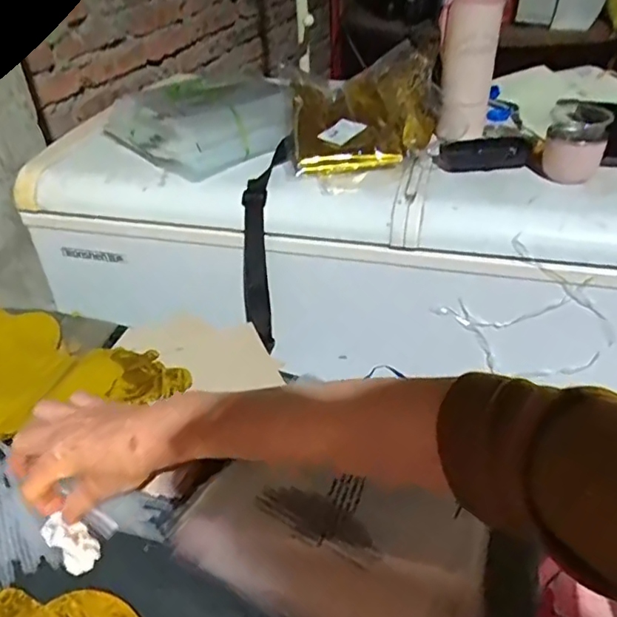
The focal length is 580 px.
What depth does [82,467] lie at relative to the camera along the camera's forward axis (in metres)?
0.434

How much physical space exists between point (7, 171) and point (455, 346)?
2.351 feet

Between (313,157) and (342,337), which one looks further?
(342,337)

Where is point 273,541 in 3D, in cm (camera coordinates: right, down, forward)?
(-3.0, 19.9, 49.1)

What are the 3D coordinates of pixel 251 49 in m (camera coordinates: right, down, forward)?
(-0.176, -0.796, 1.770)

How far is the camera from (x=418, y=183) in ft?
2.248

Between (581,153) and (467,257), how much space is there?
0.184 meters

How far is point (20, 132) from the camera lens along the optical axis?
0.897 m

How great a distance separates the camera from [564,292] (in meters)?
0.648

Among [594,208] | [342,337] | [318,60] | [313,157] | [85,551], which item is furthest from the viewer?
[318,60]

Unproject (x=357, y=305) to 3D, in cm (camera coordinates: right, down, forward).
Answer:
(6.3, -0.4, 73.6)

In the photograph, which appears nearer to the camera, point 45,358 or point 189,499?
point 189,499

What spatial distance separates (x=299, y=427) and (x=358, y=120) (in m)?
0.524

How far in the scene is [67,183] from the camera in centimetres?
76.0

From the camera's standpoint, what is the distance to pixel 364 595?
0.474 metres

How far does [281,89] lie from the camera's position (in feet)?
2.616

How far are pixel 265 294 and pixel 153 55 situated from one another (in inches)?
37.41

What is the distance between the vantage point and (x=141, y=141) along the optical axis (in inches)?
30.73

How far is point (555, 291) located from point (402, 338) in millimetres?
194

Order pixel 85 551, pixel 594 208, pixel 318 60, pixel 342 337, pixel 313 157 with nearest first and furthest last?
pixel 85 551, pixel 594 208, pixel 313 157, pixel 342 337, pixel 318 60

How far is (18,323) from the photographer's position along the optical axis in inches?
27.80

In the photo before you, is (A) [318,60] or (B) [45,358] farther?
(A) [318,60]

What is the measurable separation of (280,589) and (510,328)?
15.99 inches
